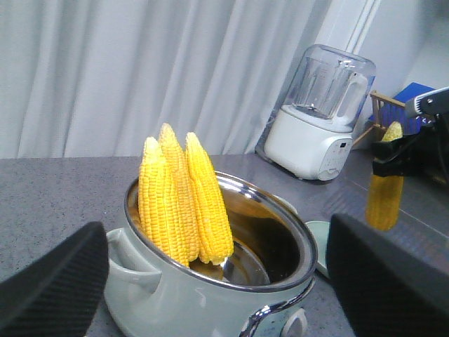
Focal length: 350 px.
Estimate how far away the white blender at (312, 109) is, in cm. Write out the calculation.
True size ≈ 20.8 cm
Edges: (286, 98), (353, 127)
Size in the image = √((353 − 286)² + (127 − 98)²) = 73 px
Depth = focal length × true size / size in the image = 350 × 20.8 / 73 = 99.7 cm
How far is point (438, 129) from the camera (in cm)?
43.5
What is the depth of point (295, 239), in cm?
44.5
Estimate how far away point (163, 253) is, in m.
0.326
